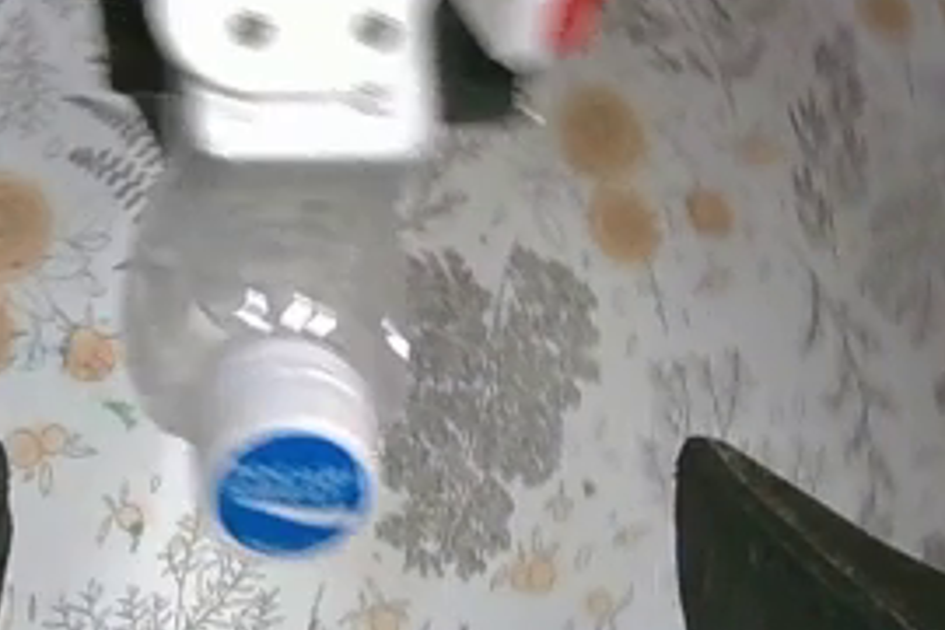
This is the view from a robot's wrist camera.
Operator: How far should the jaws open to grab the cap near 292,432? Reply in plain English.
Robot: Probably around 2.8 centimeters.
Operator: How much is the width of the bottle near 267,351? Reply in plain English.
Robot: That'd be about 5.4 centimeters.
